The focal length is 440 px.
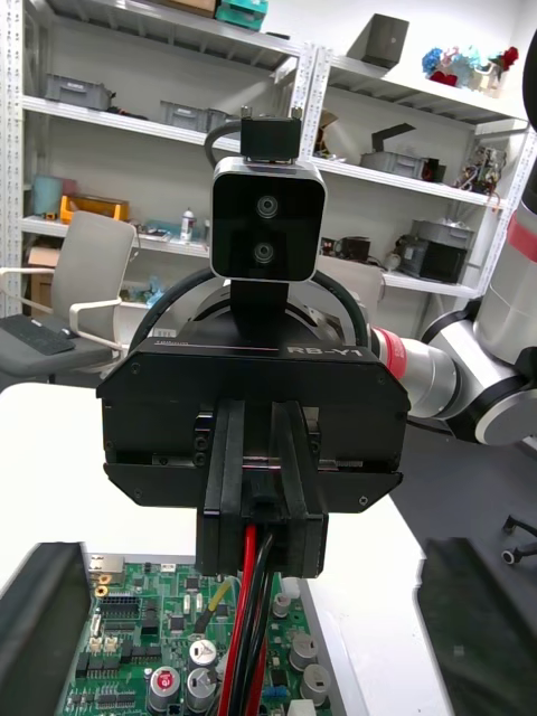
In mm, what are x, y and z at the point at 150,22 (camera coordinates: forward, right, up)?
(2026, -533, 1560)

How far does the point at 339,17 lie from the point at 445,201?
1.264 m

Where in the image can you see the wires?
[253, 604]

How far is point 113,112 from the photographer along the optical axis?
2078 millimetres

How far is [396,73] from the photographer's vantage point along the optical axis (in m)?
2.195

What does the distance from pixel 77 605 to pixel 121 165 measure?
2.708 m

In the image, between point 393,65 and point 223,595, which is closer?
point 223,595

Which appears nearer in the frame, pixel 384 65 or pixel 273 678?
pixel 273 678

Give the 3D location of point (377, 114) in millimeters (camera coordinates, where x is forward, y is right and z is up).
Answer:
(2597, 672, 1444)

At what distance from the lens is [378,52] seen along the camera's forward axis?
202.4 centimetres

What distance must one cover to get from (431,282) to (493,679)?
113.54 inches

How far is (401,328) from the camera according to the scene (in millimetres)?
3142

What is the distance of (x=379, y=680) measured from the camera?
451 millimetres

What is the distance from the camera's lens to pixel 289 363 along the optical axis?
0.513 feet

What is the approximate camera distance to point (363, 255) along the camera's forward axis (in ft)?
9.437

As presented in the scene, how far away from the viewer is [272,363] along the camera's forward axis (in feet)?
0.514

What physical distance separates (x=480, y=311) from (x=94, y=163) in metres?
2.561

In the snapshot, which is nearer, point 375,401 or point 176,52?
point 375,401
